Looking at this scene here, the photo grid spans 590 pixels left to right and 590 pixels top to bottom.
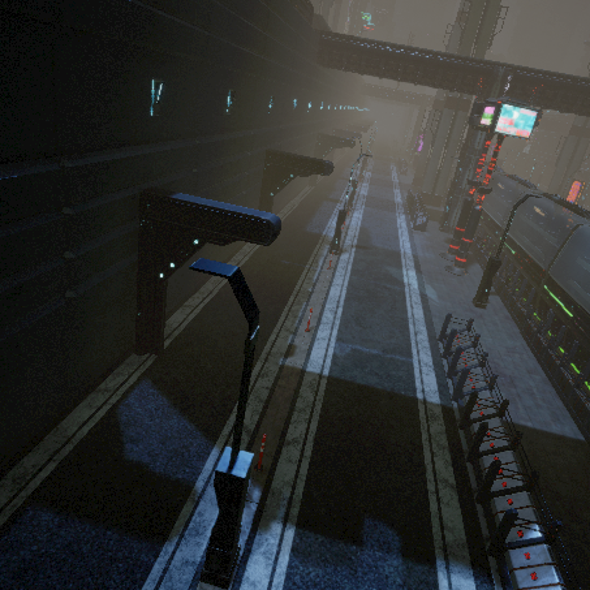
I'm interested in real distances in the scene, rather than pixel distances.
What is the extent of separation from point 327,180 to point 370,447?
3646cm

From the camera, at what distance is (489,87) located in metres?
27.0

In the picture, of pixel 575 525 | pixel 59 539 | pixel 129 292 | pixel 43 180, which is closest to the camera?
pixel 43 180

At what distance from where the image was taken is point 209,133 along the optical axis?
1478 centimetres

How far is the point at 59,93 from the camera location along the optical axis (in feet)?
24.4

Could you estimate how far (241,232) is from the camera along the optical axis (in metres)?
10.4

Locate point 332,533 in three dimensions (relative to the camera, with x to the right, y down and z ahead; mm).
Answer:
(771, 4686, 8726)

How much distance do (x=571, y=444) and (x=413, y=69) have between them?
81.5 ft

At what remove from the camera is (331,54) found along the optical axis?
1091 inches

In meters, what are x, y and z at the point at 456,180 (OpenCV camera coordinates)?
(12.25, -8.74, 30.40)

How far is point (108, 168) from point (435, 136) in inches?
1410

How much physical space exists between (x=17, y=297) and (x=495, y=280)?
21.9m

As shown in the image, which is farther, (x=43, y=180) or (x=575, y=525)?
(x=575, y=525)

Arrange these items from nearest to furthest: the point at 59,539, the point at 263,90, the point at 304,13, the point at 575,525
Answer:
the point at 59,539, the point at 575,525, the point at 263,90, the point at 304,13

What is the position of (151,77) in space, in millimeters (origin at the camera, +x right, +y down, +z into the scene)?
(-3545, -5417, 10042)

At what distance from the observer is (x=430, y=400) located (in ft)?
42.5

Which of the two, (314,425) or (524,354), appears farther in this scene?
(524,354)

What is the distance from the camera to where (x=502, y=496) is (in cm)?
958

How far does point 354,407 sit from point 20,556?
7.86 metres

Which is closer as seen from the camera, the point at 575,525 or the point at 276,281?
the point at 575,525

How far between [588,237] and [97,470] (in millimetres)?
20764

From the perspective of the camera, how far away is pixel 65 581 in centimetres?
735

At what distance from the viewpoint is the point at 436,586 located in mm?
8116
